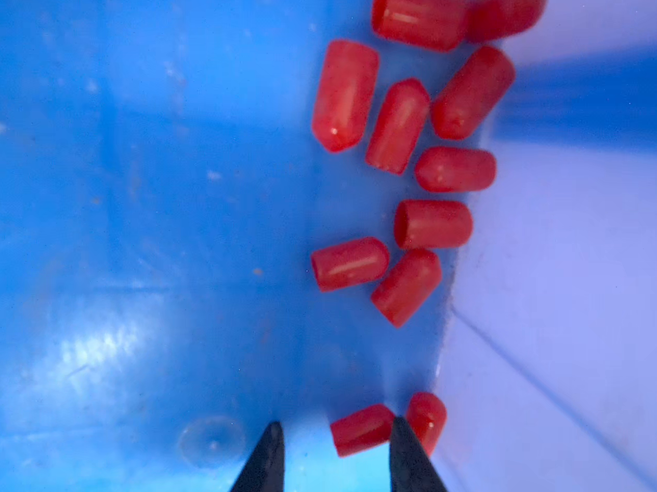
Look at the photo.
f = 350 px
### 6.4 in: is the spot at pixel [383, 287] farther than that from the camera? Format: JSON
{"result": false}

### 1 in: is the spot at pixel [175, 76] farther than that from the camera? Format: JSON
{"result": true}

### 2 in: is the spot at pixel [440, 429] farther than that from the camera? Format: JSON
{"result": true}

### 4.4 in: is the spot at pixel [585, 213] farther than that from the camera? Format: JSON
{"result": false}

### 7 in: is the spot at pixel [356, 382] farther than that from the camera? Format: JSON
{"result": false}

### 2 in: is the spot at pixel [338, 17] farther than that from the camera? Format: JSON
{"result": true}

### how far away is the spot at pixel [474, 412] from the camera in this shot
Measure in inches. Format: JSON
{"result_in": 3.6}

